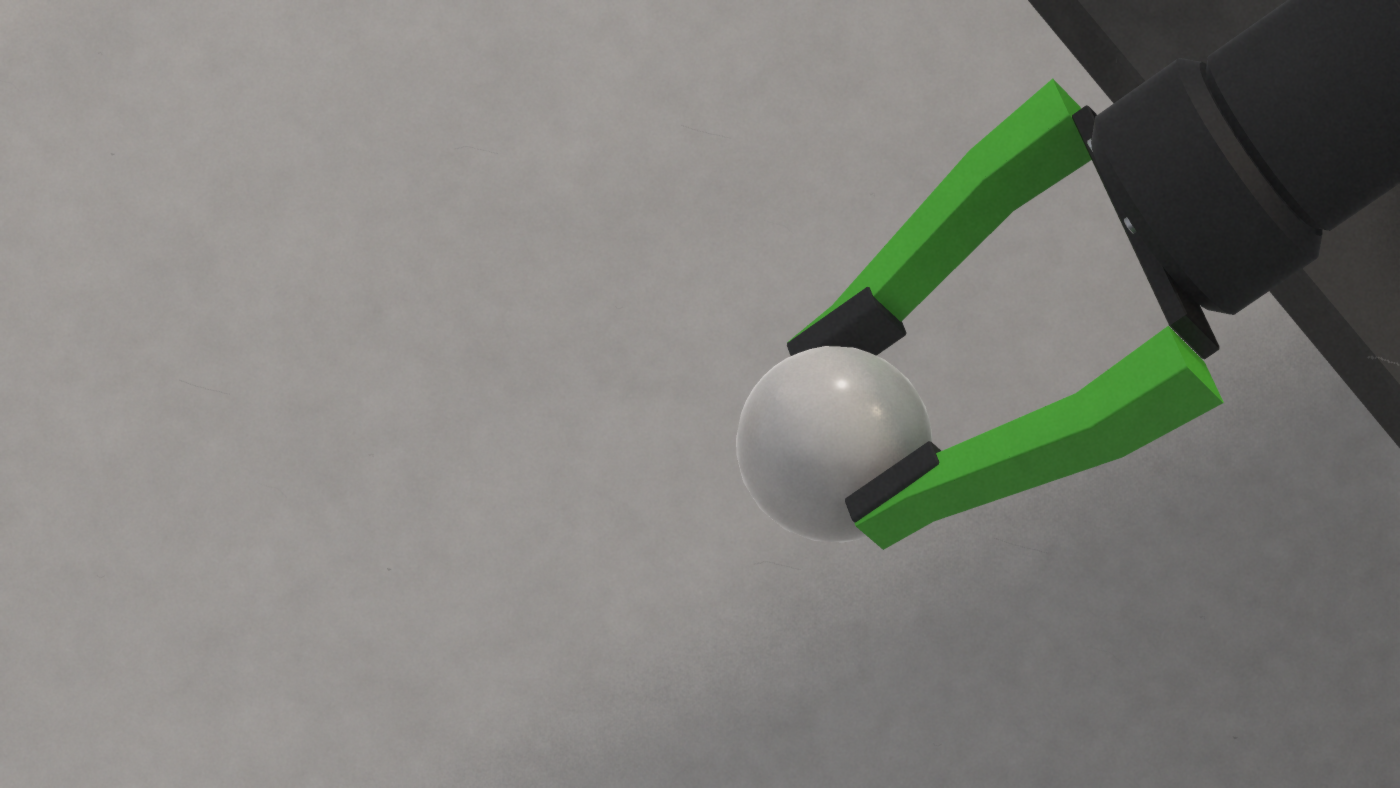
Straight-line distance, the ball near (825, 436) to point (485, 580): 0.93 meters.
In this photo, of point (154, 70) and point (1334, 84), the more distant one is point (154, 70).
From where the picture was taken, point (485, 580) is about 2.15 meters away.
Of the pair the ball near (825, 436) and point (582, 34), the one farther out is point (582, 34).
